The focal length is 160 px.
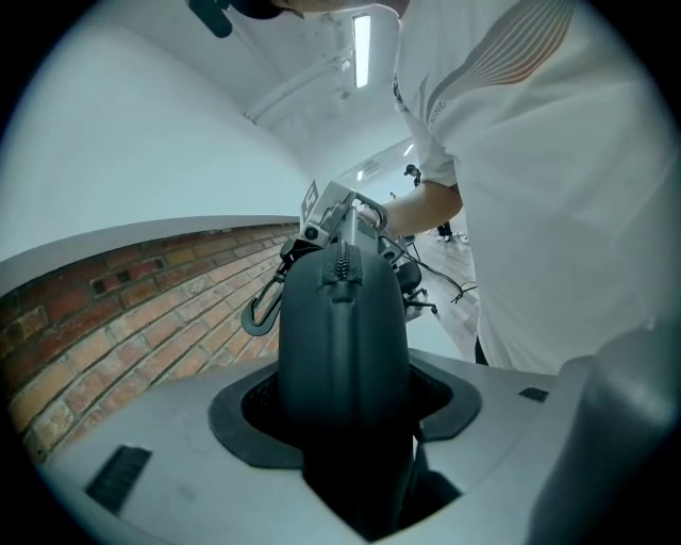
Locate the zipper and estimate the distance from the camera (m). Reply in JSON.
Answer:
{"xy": [342, 264], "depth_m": 0.080}

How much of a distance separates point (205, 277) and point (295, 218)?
909 mm

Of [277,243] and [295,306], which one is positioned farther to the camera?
[277,243]

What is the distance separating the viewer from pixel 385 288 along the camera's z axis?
3.21 inches

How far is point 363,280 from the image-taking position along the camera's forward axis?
7.9 centimetres

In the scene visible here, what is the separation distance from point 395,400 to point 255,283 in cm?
75.5

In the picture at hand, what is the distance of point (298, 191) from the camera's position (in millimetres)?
1626

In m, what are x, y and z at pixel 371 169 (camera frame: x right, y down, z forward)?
(0.641, -2.364, 3.339)

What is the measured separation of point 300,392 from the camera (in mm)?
63

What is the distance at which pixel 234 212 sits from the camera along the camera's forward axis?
54.9cm

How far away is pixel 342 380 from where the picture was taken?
0.06m

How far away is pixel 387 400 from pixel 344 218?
17.4 centimetres

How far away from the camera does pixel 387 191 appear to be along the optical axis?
3539mm

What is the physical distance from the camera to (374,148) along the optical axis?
8.621 feet

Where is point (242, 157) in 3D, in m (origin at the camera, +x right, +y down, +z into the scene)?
(-0.642, -0.725, 0.787)

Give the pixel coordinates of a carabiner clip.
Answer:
(264, 310)

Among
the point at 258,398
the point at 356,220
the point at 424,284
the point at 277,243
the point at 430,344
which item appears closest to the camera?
the point at 258,398

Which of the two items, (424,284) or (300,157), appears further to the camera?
(300,157)

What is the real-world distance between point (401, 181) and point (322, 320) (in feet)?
13.84
